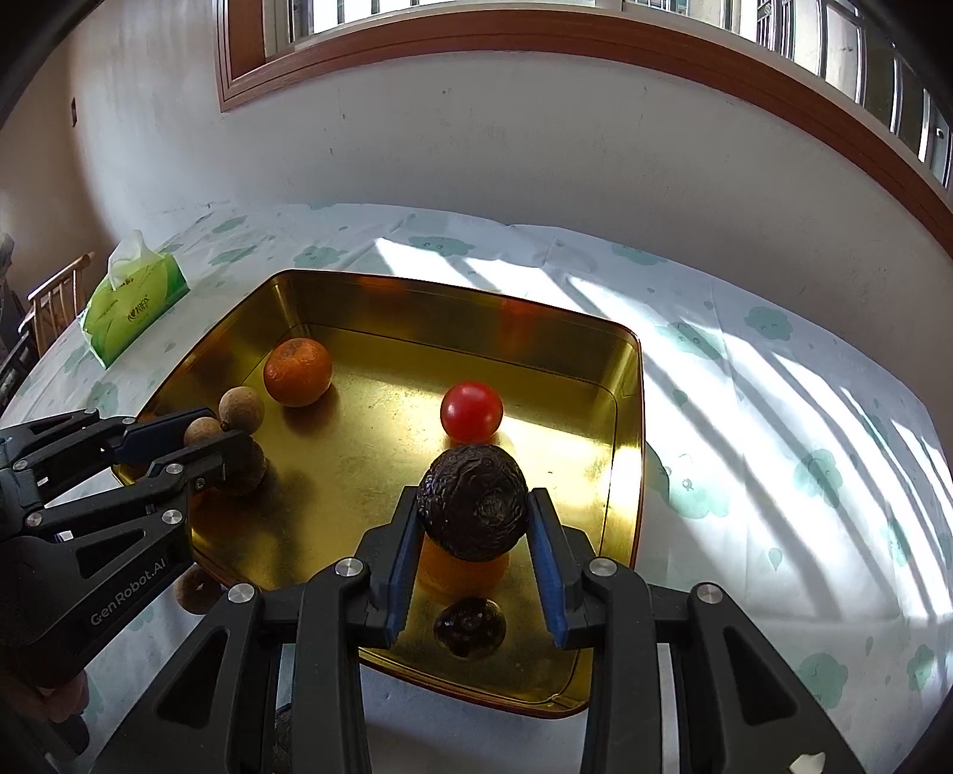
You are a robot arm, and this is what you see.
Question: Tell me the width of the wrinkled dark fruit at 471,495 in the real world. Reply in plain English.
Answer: Approximately 3.3 cm.

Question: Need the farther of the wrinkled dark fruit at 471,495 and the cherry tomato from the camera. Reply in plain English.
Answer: The cherry tomato is more distant.

